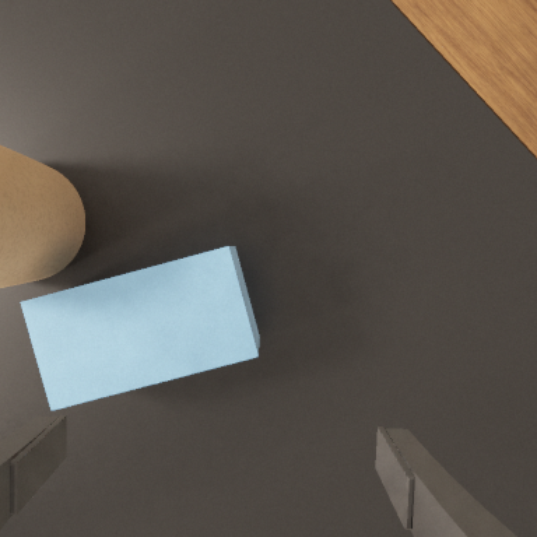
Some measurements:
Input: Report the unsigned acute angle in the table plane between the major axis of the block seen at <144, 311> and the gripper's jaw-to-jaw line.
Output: 17°
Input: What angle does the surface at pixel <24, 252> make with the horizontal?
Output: 89°
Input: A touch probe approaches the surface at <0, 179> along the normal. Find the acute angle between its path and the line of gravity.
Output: 90°
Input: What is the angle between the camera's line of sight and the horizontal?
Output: 88°
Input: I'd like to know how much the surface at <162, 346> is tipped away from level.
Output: 0°
